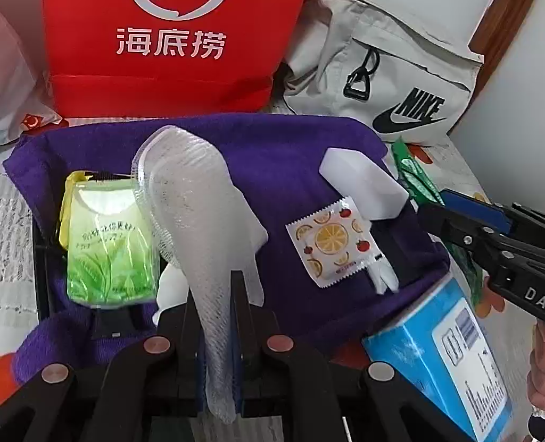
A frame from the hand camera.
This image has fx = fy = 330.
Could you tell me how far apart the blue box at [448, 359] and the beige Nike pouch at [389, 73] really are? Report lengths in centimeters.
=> 30.1 cm
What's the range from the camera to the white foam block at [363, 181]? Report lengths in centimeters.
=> 29.7 cm
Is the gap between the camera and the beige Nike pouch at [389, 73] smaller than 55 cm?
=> yes
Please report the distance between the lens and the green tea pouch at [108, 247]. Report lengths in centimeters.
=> 16.8 cm
